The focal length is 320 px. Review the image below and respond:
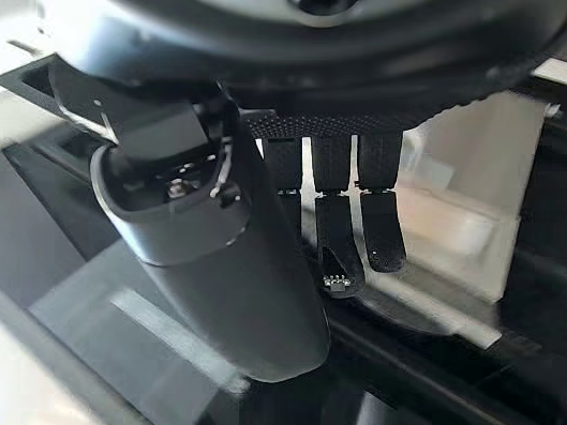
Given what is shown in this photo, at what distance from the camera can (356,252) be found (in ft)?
0.448

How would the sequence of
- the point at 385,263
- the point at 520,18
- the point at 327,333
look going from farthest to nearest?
1. the point at 385,263
2. the point at 327,333
3. the point at 520,18

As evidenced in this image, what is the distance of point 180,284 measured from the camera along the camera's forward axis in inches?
2.40

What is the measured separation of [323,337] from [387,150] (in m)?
0.080

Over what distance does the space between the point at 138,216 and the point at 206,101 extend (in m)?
0.022

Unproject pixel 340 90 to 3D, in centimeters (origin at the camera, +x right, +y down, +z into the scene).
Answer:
(0.9, -2.0, 5.3)

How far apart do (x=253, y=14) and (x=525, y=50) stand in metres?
0.041

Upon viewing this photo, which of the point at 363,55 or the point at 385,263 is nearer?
the point at 363,55

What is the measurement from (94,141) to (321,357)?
26.7 cm

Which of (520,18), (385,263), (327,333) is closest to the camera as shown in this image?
(520,18)

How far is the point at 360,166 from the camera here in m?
0.137

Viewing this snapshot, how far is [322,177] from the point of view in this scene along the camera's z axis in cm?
14.1

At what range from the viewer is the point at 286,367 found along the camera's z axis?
81mm

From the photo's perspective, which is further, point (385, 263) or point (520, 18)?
point (385, 263)

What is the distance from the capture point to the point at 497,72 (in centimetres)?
5.1

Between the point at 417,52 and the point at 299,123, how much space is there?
3.9cm

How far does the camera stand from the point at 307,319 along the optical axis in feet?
0.254

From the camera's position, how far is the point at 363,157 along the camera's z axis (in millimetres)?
134

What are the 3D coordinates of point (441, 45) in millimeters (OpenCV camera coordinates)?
(22, -23, 45)

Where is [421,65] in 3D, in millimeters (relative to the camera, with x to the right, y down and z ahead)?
(20, -22, 47)

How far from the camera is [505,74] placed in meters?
0.051

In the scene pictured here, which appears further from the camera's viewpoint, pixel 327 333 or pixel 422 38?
pixel 327 333
